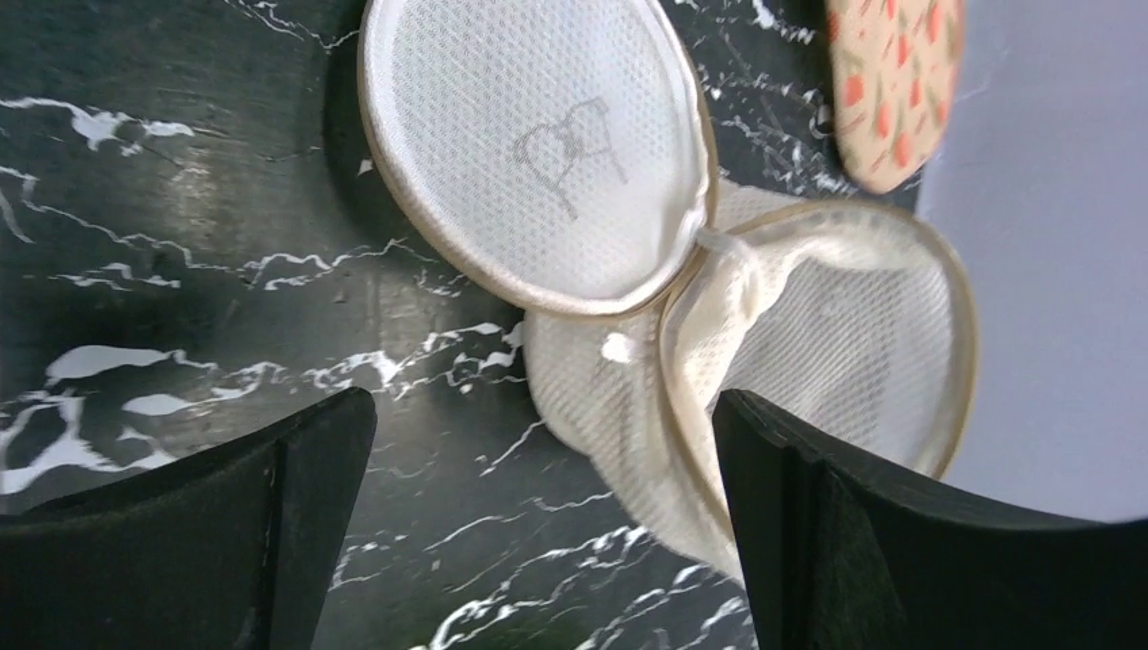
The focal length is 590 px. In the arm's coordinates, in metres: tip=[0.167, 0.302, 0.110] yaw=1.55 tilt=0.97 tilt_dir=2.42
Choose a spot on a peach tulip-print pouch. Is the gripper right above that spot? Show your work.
Peach tulip-print pouch: pixel (895, 37)
Where the gripper would land: (370, 342)
Error right in the image ≈ 0.387 m
Error up in the image ≈ 0.174 m
Image right, in the arm's axes = (cos(yaw), sin(yaw)) = (cos(1.55), sin(1.55)) = (0.021, 1.000)
Image up, in the arm's axes = (-sin(yaw), cos(yaw)) = (-1.000, 0.021)
Move = error right × image right + error up × image up = 0.387 × (0.021, 1.000) + 0.174 × (-1.000, 0.021) = (-0.166, 0.391) m
New position = tip + move = (0.167, 0.302) + (-0.166, 0.391) = (0.001, 0.693) m
Length of the move = √((-0.166)² + 0.391²) = 0.425 m
Lined up (within 0.02 m)? 0.425 ≥ 0.02, so no
